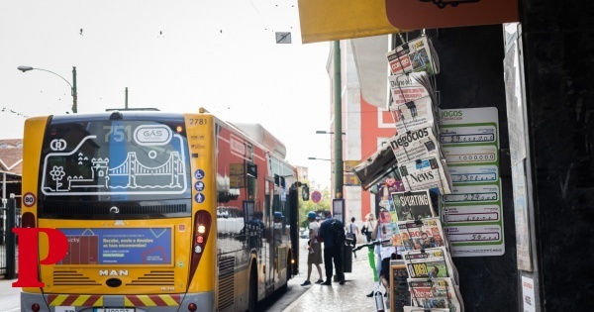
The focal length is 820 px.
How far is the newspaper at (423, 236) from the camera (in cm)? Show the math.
Edges: (399, 234), (443, 234)
Actual size: about 34.0 cm
Size in pixels = 443 - 399 = 44 px
Distance from the camera = focal length * actual size / size in pixels = 820 * 34.0 / 44 = 633.6 cm
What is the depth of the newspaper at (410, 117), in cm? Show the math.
Edges: (393, 118), (433, 111)
Actual size: about 30.9 cm
Size in pixels = sqrt((433 - 393)^2 + (118 - 111)^2) = 41 px
Distance from the camera = focal length * actual size / size in pixels = 820 * 30.9 / 41 = 618.0 cm
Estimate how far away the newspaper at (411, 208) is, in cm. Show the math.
Edges: (393, 207), (432, 203)
Actual size: about 30.0 cm
Size in pixels = sqrt((432 - 393)^2 + (207 - 203)^2) = 39 px
Distance from the camera = focal length * actual size / size in pixels = 820 * 30.0 / 39 = 630.8 cm
